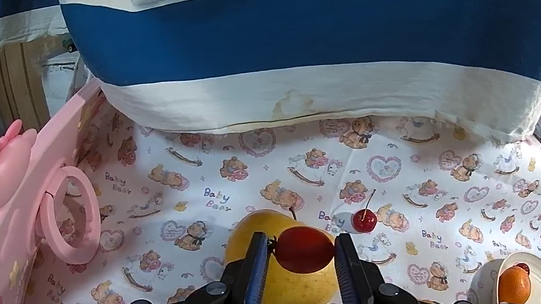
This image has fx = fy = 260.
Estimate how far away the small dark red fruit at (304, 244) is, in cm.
12.5
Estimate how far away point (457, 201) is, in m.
0.276
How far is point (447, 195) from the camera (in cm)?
26.9
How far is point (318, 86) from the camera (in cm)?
17.0
